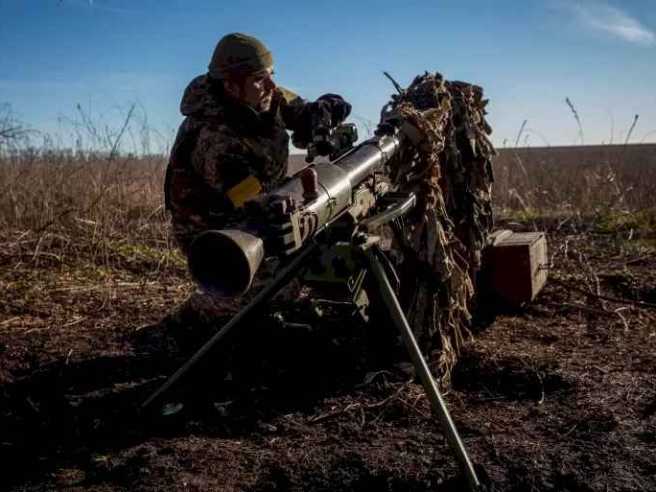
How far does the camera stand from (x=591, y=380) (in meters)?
3.37

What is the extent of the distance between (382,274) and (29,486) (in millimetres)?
1599

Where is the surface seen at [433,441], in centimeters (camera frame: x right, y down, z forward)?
(44, 82, 278)

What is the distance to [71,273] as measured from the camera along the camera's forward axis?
579cm

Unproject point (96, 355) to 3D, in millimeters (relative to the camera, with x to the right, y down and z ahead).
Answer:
(-1442, 681, 4124)

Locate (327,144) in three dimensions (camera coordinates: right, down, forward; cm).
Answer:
(0, -43, 281)

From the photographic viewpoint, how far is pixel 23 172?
674cm

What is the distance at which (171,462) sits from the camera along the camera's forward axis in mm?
2665

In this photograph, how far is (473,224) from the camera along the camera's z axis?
3945mm

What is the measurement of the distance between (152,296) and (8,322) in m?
1.11

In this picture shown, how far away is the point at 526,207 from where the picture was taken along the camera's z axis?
823 cm

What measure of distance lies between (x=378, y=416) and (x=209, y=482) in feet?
2.90

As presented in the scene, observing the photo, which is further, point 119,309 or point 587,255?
point 587,255

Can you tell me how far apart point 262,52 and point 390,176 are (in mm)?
1009

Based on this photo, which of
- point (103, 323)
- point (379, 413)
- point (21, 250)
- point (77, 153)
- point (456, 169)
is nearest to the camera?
point (379, 413)

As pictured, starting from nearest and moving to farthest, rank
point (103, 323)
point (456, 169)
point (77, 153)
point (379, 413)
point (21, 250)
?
point (379, 413) < point (456, 169) < point (103, 323) < point (21, 250) < point (77, 153)

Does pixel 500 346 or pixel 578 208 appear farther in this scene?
pixel 578 208

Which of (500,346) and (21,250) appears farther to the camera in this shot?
(21,250)

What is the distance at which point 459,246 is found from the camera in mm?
3692

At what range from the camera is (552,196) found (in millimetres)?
8970

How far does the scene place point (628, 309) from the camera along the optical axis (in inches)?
186

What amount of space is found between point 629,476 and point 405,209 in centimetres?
134

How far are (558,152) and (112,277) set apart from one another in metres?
43.1
